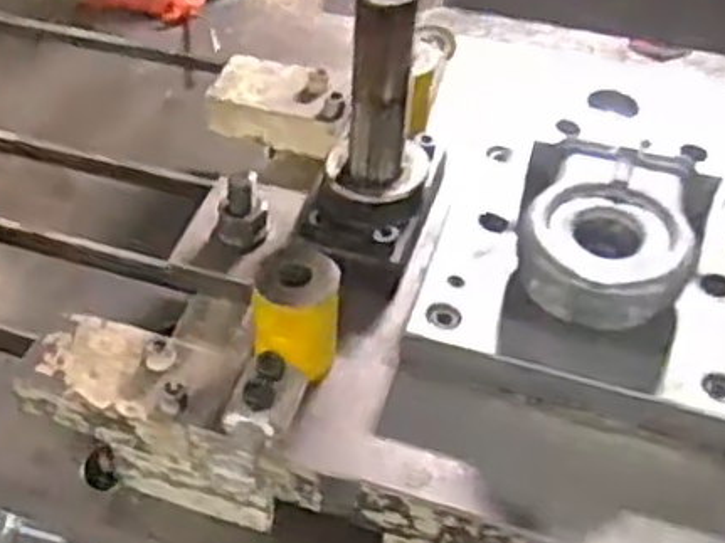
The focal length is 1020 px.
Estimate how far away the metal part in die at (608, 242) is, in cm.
63.5
